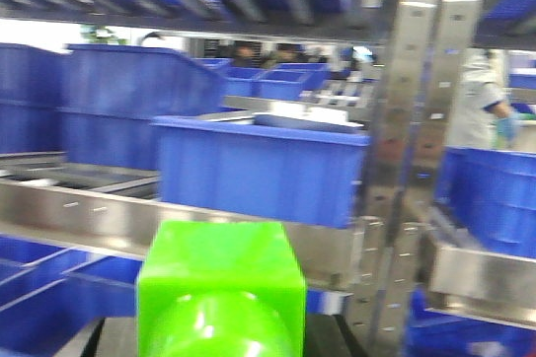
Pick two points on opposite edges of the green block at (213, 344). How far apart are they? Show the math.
Physical size ≈ 3.2 cm
Edge pixels: (137, 344), (303, 344)
Size in the image = 303 - 137 = 166 px
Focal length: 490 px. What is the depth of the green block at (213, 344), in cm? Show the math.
Distance = focal length · physical size / size in the image = 490 · 3.2 / 166 = 9.4 cm
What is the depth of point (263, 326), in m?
0.087
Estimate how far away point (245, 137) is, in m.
0.821
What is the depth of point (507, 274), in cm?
73.2
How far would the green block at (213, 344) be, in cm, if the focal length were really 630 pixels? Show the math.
Distance = focal length · physical size / size in the image = 630 · 3.2 / 166 = 12.1 cm
